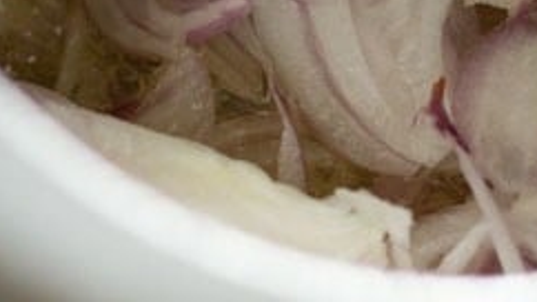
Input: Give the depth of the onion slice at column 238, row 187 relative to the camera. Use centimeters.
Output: The onion slice at column 238, row 187 is at a depth of 37.8 centimeters.
